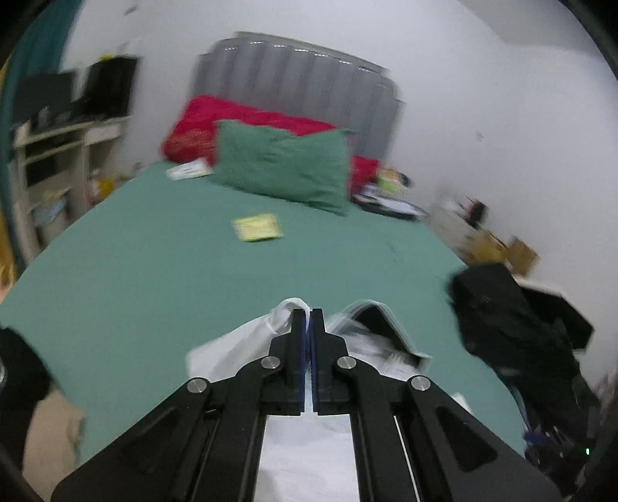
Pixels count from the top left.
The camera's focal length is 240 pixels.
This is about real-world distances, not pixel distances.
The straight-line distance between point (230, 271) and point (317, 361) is 43.7 cm.
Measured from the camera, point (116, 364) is 23.5 cm away.
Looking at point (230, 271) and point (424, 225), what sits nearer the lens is point (230, 271).
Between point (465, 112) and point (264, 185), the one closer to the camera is point (264, 185).
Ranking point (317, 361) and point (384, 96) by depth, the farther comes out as point (384, 96).
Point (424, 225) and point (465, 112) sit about 132.6 cm from each other.
